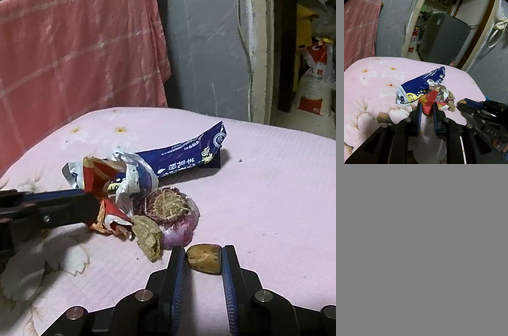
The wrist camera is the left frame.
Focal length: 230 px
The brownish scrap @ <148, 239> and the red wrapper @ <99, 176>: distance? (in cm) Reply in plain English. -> Straight-line distance, the brownish scrap @ <148, 239> to the red wrapper @ <99, 176>: 5.3 centimetres.
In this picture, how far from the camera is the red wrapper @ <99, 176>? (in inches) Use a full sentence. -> From the viewpoint of this photo, the red wrapper @ <99, 176> is 5.4 inches away.
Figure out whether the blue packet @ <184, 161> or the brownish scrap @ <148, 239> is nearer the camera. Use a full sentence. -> From the camera's viewpoint, the closer of the brownish scrap @ <148, 239> and the blue packet @ <184, 161> is the brownish scrap.
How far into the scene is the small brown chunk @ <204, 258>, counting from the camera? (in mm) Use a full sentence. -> The camera is separated from the small brown chunk @ <204, 258> by 116 millimetres.
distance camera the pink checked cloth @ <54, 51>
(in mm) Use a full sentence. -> The pink checked cloth @ <54, 51> has a depth from the camera of 252 millimetres.
